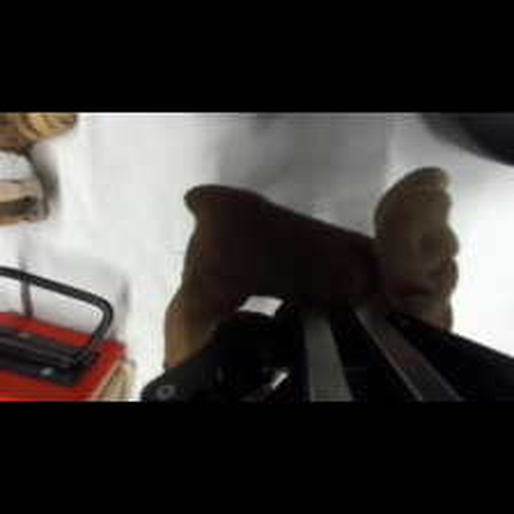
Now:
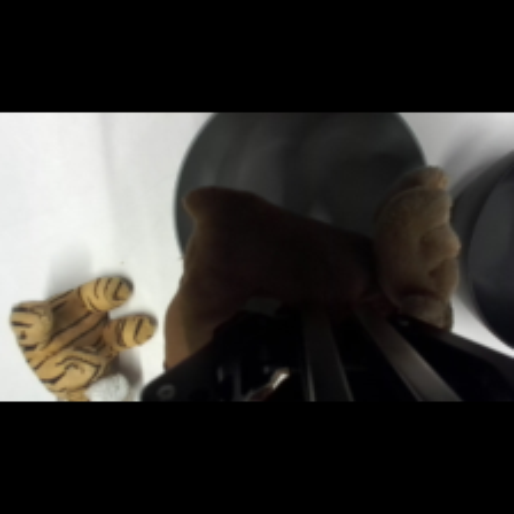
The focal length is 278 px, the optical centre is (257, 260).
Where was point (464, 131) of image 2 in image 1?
out of view
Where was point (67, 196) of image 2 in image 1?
out of view
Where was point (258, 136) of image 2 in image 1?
out of view
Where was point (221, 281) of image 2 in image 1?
moved
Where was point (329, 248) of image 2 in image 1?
moved
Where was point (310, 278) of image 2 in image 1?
moved
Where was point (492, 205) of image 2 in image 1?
out of view
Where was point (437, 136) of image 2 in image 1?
out of view
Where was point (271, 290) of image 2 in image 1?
moved
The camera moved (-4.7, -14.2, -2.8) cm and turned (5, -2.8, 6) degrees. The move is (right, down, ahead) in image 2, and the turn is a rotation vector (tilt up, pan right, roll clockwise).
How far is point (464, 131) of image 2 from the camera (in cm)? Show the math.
Match in image 1: out of view, so can't triangulate
Depth by eye ≈ 23.4 cm
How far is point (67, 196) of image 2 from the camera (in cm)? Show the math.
Match in image 1: out of view, so can't triangulate
Depth by eye ≈ 24.2 cm
